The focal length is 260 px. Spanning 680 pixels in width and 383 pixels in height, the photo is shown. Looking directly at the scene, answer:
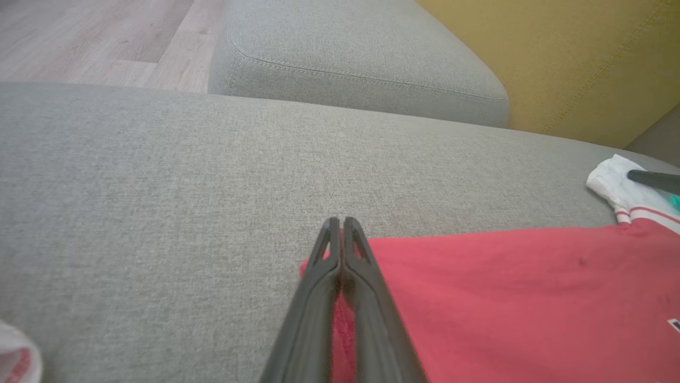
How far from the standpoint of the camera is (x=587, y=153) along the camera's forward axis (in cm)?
30.9

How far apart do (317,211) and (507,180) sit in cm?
16.8

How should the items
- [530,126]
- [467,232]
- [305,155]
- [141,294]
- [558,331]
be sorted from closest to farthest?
[141,294]
[558,331]
[467,232]
[305,155]
[530,126]

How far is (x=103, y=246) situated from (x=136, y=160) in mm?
60

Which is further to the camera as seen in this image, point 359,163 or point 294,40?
point 294,40

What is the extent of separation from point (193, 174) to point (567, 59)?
63.9 cm

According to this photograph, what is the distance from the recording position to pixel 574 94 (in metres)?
0.461

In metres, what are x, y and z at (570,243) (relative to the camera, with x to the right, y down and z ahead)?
(0.150, 0.027, 0.164)

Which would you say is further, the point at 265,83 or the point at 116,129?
the point at 265,83

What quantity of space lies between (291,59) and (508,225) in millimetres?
347

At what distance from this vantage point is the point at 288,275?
121mm

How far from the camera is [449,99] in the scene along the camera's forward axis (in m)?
0.449

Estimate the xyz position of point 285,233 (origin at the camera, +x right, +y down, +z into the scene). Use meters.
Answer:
(-0.028, 0.016, 0.135)

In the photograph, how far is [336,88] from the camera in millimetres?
390

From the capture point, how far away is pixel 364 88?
0.402 metres

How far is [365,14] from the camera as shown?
0.488m

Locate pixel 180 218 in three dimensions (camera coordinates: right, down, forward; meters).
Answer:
(-0.080, 0.008, 0.129)

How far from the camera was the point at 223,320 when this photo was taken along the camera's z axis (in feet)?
0.339

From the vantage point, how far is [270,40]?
37.2 centimetres

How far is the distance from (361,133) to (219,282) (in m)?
0.160

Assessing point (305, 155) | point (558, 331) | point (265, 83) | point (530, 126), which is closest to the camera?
point (558, 331)

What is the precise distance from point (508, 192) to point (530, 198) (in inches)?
0.81
